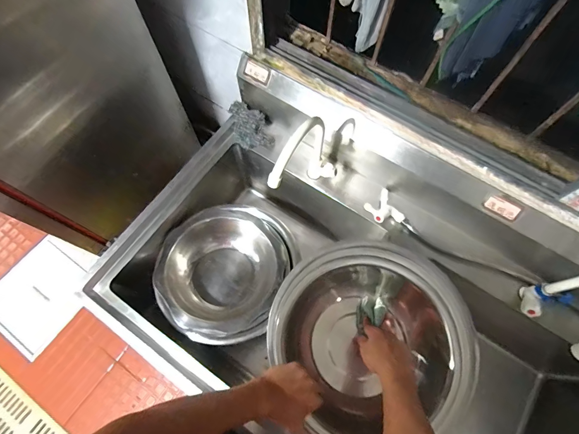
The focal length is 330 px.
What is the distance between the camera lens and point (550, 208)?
66.1cm

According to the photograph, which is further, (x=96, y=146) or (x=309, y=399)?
(x=96, y=146)

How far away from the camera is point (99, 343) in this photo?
1.45 metres

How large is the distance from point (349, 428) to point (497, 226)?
0.59 m

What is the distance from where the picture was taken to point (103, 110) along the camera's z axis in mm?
976

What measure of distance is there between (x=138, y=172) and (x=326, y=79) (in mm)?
689

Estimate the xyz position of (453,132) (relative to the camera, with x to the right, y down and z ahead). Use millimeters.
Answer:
(376, -193, 749)

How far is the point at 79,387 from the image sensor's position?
1403mm

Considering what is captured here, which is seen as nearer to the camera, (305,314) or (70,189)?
(305,314)

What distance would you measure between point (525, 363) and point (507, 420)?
0.17 m

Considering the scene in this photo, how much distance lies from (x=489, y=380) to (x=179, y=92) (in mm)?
1264

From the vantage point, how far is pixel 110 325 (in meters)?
1.48

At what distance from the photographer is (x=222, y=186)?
103.4 cm

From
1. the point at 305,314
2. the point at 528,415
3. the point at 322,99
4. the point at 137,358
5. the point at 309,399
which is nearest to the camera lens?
the point at 309,399

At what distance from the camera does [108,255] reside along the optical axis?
2.636 feet

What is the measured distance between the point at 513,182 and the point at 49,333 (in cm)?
191.0

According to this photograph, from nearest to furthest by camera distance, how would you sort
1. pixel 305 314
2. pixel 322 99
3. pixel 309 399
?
pixel 309 399, pixel 305 314, pixel 322 99

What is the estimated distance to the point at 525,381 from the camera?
0.92 metres

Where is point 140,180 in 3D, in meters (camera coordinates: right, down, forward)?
(-0.498, -0.122, 1.096)

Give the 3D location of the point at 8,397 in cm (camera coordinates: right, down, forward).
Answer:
(-124.6, 80.0, 145.3)

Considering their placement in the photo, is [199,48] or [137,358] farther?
[137,358]

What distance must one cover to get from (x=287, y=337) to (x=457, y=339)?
1.040 ft

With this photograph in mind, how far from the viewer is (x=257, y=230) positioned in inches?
34.81
